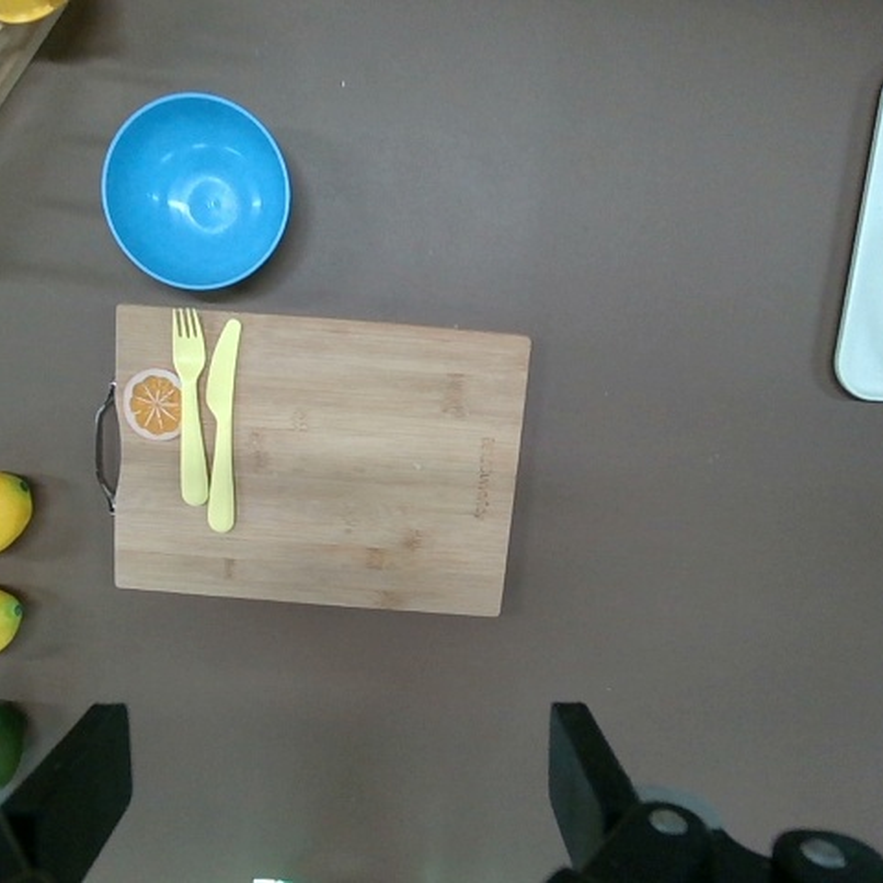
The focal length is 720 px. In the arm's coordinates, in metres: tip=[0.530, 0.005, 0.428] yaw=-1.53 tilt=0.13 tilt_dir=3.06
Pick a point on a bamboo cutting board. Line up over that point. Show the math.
Bamboo cutting board: pixel (378, 431)
Where the gripper would land: (381, 412)
Gap right in the picture: about -0.004 m
Gap up in the picture: about -0.015 m
Picture right, in the arm's axes = (cos(yaw), sin(yaw)) = (cos(-1.53), sin(-1.53)) = (0.041, -0.999)
Picture up, in the arm's axes = (-sin(yaw), cos(yaw)) = (0.999, 0.041)
Move = gap right * picture right + gap up * picture up = -0.004 * (0.041, -0.999) + (-0.015) * (0.999, 0.041) = (-0.015, 0.003) m
Target = tip + move = (0.530, 0.005) + (-0.015, 0.003) = (0.515, 0.008) m
Length of the move = sqrt((-0.015)^2 + 0.003^2) = 0.015 m
Lined up already (within 0.02 m)? 0.015 < 0.02, so yes
